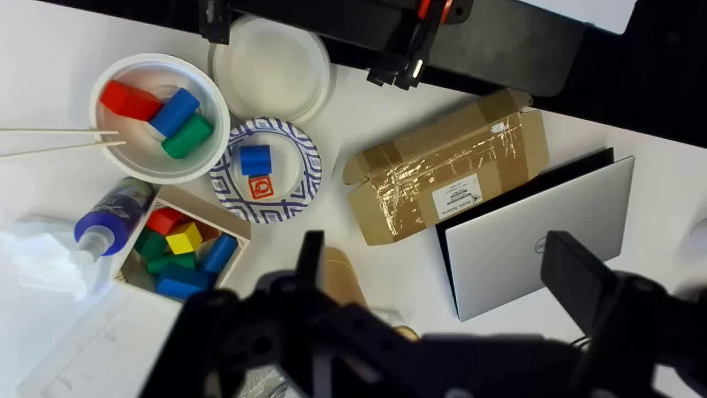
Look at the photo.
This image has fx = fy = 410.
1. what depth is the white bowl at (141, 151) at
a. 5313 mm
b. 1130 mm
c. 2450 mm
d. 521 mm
d
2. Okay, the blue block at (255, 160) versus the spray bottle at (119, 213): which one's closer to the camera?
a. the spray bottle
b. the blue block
a
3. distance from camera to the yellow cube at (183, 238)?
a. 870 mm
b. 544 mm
b
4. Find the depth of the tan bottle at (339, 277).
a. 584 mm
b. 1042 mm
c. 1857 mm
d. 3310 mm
a
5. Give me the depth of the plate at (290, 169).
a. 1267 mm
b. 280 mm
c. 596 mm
c
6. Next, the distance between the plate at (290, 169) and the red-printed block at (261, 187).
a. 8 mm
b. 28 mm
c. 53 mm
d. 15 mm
c
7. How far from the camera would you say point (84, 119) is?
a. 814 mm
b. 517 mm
b
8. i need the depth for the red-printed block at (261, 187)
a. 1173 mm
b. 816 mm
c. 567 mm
c
